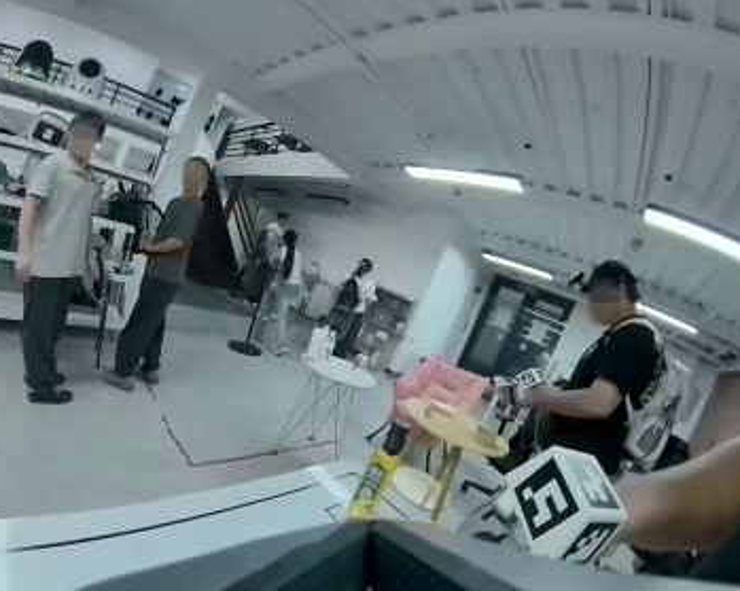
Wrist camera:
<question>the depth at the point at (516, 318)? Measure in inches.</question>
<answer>195.8 in</answer>
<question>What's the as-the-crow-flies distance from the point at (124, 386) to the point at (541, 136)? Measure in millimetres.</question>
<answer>3603 mm</answer>
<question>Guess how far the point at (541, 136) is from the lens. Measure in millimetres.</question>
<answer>2395 mm</answer>
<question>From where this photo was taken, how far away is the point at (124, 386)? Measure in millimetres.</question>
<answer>1763 mm</answer>
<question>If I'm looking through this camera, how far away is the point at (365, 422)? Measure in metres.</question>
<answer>2.857 m</answer>
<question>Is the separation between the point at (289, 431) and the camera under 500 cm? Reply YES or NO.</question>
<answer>YES</answer>
